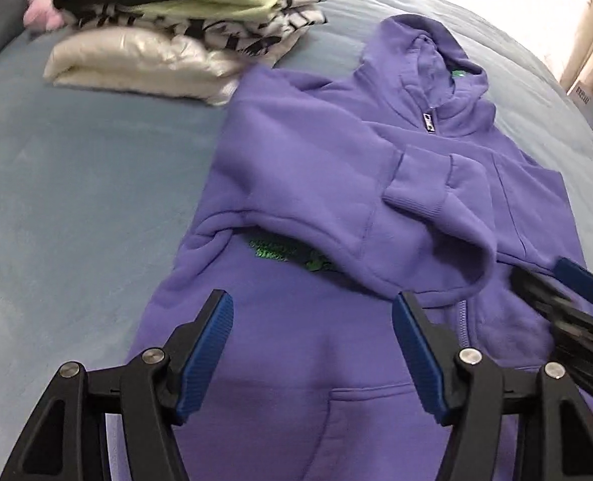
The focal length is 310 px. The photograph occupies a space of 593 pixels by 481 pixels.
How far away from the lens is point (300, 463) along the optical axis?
16.7 centimetres

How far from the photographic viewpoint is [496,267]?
10.34 inches

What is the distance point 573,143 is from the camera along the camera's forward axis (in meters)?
0.479

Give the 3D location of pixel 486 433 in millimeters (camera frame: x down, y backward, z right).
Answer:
(43, -49, 40)

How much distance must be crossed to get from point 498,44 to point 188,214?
1054 millimetres

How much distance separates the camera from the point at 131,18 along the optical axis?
0.243 m

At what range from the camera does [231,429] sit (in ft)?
0.568

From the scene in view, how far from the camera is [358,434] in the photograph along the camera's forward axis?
0.174 meters

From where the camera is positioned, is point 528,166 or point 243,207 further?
point 528,166

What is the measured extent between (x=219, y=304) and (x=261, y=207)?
0.115 m

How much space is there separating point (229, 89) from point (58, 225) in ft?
0.740

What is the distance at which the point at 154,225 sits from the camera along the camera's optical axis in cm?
22.7

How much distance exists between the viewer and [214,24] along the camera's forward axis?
0.835 feet

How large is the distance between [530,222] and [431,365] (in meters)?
0.325

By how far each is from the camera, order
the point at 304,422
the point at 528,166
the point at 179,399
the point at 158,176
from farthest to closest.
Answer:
the point at 528,166 → the point at 158,176 → the point at 304,422 → the point at 179,399

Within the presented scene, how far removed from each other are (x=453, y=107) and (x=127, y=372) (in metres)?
0.452

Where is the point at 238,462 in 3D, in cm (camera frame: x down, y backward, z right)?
(14.5, -16.2, -3.9)

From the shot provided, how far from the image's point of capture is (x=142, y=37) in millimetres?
248

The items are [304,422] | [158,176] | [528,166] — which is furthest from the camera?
[528,166]

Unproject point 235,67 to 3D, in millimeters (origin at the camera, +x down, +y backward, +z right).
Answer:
(-187, -298, -69)

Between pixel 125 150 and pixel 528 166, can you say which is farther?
pixel 528 166

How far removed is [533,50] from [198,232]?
164.0 cm
